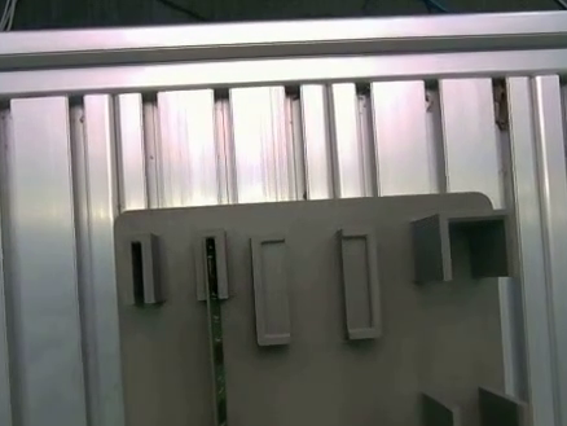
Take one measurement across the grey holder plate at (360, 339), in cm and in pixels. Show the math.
Real size ≈ 20.3 cm
Edges: (125, 385), (501, 366)
Apparent size = √((501 - 125)² + (385 - 366)²) = 376 px
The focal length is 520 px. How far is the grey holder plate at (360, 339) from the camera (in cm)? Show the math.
Distance from the camera = focal length × real size / apparent size = 520 × 20.3 / 376 = 28.1 cm
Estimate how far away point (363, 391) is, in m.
0.27
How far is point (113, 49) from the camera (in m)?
0.28
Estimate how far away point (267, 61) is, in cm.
28.4
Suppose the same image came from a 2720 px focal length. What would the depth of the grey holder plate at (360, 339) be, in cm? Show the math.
Distance from the camera = focal length × real size / apparent size = 2720 × 20.3 / 376 = 146.9 cm
